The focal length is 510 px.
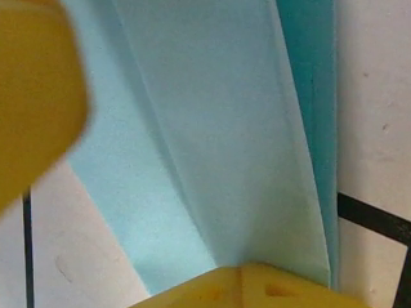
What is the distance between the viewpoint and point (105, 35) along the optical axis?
4.10 inches

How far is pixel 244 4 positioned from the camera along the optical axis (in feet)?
0.26

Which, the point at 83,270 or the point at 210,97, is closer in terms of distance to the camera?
the point at 210,97

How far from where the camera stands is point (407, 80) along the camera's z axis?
0.07 m

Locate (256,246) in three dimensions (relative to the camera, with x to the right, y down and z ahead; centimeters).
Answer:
(0.9, 1.6, 9.3)

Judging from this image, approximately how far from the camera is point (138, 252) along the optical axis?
0.382 ft

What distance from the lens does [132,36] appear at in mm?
99

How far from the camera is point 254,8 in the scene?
0.08m

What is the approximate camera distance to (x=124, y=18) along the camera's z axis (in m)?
0.10

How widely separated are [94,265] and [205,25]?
71 millimetres

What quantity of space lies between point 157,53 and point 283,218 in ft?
0.12

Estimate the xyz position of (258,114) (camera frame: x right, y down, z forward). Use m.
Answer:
(0.009, -0.007, 0.084)

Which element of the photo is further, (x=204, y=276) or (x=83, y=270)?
(x=83, y=270)

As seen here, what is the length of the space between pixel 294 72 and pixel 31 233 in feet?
0.33

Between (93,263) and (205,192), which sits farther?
(93,263)

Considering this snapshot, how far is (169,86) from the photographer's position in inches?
3.79

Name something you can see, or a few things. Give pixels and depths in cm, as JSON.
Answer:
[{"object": "folded layers", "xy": [191, 49], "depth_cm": 9.0}]

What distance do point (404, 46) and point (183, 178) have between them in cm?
5.0
